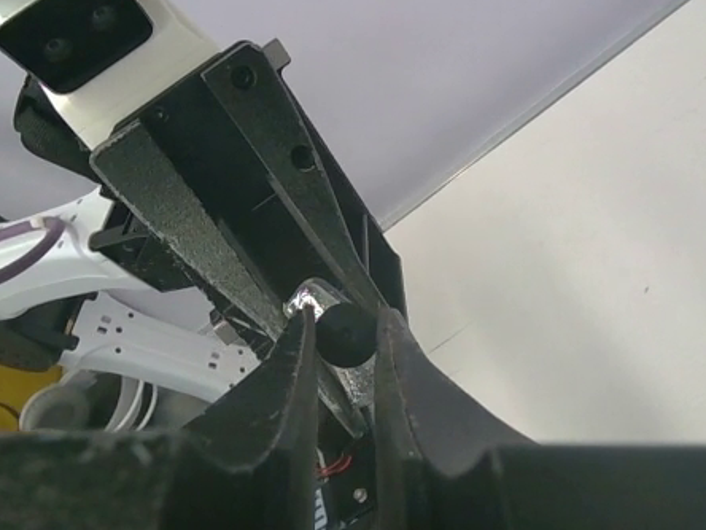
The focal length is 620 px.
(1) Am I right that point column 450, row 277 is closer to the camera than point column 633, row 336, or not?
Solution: no
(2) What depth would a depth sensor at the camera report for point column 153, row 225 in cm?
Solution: 19.8 cm
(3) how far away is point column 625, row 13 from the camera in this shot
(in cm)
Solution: 80.3 cm
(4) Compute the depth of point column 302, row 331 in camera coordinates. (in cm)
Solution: 12.3 cm
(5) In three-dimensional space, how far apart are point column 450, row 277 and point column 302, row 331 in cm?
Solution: 63.6 cm
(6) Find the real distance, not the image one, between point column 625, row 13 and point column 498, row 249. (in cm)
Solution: 37.5 cm
